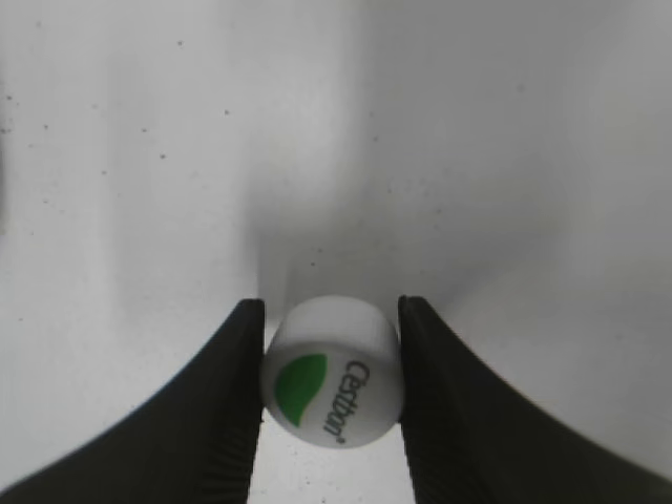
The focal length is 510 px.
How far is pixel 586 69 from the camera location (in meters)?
0.106

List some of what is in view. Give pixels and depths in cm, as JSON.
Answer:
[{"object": "cap", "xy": [332, 369], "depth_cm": 10.3}]

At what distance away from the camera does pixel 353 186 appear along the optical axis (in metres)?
0.118

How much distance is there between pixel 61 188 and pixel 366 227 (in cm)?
7.4

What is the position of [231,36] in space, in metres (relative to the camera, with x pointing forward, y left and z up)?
(0.111, 0.023, 0.042)

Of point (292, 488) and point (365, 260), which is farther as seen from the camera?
point (292, 488)

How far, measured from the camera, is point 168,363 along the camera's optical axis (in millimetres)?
137

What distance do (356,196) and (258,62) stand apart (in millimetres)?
36

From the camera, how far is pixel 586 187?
0.370 ft

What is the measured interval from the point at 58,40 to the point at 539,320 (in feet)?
0.415

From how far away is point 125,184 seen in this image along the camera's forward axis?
0.403 ft

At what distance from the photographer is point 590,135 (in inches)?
4.31

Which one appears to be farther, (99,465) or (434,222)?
(434,222)

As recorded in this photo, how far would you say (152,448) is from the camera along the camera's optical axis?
2.63 inches

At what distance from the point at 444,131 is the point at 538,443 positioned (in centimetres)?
6.7

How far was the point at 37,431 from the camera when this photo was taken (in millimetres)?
147

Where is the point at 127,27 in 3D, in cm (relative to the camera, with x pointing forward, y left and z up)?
(11.2, 4.6, 4.4)

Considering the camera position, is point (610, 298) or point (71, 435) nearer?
point (610, 298)
